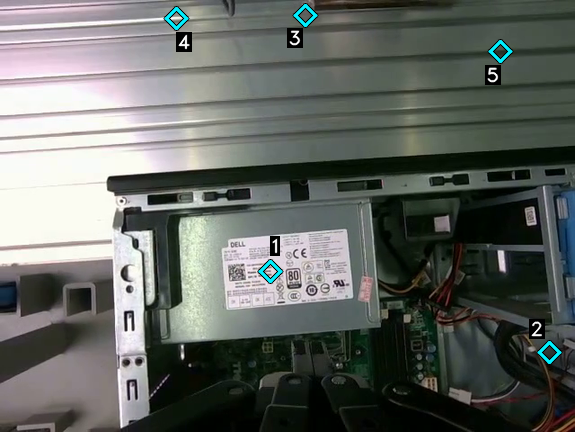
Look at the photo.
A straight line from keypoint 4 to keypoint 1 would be 327 millimetres long.
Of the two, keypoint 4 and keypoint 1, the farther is keypoint 4.
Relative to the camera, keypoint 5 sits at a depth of 395 millimetres.
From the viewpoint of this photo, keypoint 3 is 392 millimetres away.
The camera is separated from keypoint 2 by 375 millimetres.
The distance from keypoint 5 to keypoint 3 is 223 millimetres.
